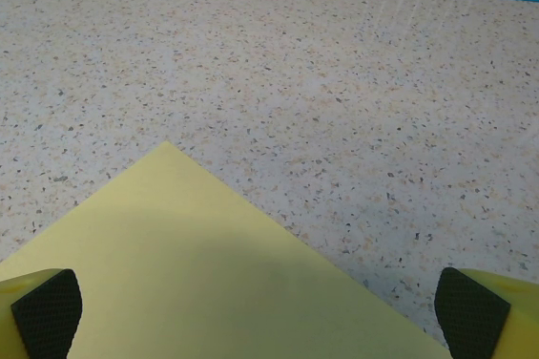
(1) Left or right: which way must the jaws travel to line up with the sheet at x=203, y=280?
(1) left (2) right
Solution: (1) left
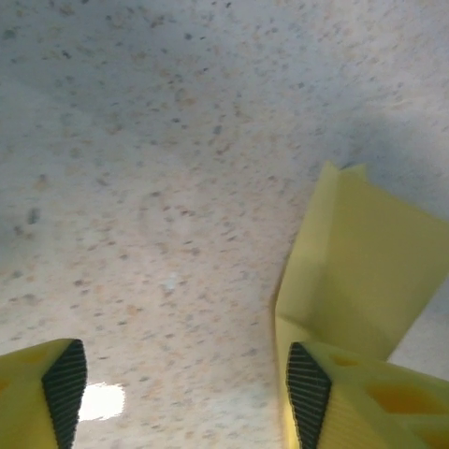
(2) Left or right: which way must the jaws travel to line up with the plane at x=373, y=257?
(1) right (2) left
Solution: (1) right
